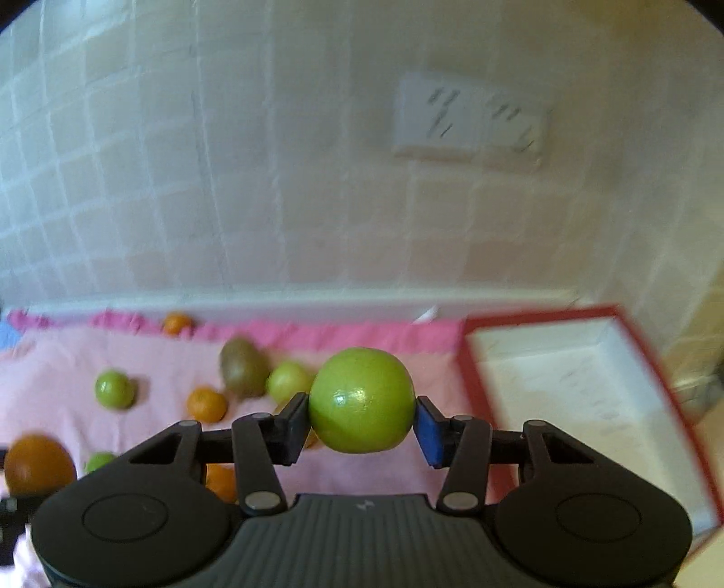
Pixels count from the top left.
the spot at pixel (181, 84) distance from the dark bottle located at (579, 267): No dark bottle visible.
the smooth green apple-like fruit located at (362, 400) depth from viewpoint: 12.0 centimetres.
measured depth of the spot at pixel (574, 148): 31.2 centimetres.
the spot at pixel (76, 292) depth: 40.7 centimetres.
